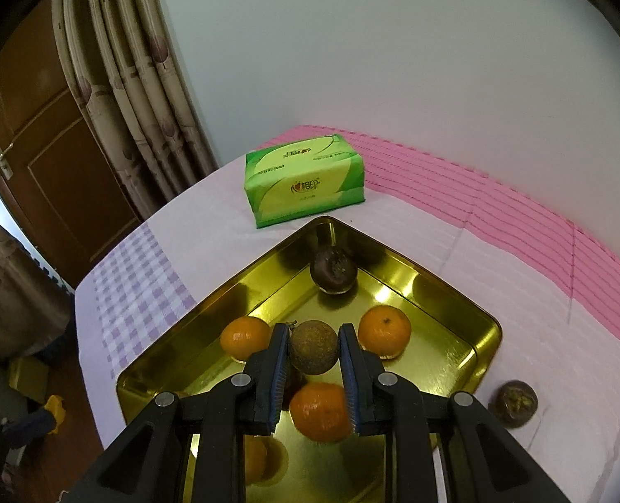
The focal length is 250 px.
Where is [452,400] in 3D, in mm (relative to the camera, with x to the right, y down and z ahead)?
(45, 47, 61)

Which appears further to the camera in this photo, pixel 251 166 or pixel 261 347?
pixel 251 166

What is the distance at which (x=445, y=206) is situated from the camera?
27.6cm

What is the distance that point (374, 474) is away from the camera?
0.115 meters

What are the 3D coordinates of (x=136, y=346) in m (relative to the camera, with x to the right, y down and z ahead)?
(-0.187, 0.098, 0.212)

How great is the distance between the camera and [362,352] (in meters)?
0.094

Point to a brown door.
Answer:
(39, 151)

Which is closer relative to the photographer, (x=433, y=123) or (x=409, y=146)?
(x=433, y=123)

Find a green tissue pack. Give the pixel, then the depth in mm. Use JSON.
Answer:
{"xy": [303, 179], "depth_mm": 266}

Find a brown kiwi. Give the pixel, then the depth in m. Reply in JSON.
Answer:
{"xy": [314, 352], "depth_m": 0.104}

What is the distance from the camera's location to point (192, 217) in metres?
0.352

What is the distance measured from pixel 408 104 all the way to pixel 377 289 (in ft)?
1.022

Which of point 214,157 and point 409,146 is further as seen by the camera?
point 214,157

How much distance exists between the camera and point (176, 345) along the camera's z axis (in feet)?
0.570

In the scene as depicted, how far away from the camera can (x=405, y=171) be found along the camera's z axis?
34.1 centimetres

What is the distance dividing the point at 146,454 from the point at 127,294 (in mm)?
306

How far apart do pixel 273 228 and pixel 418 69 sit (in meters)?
0.317

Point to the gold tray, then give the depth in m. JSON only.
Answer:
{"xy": [452, 294], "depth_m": 0.151}

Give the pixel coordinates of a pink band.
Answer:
(501, 201)

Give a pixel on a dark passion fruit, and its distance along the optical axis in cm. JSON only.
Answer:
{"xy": [333, 269], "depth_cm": 20.6}

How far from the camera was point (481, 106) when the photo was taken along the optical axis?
24.9 cm

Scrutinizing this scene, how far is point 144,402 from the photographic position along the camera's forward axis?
0.152 metres

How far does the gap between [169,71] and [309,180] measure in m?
0.982
